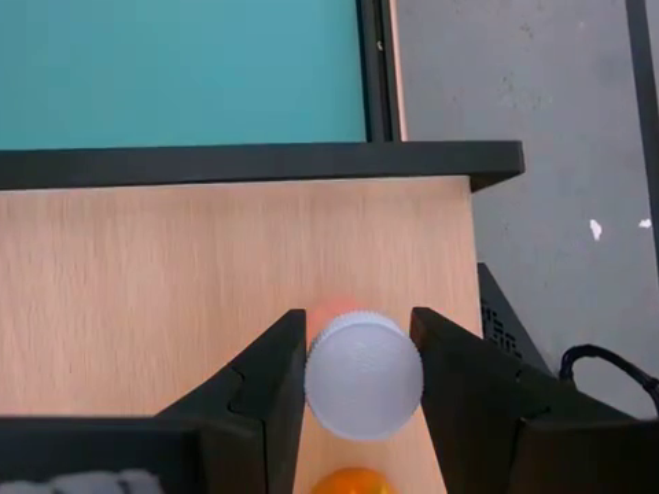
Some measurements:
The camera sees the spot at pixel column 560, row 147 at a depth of 135 centimetres.
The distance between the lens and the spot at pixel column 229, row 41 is 32 centimetres.
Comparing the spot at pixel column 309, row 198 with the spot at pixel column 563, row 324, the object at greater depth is the spot at pixel column 563, row 324.
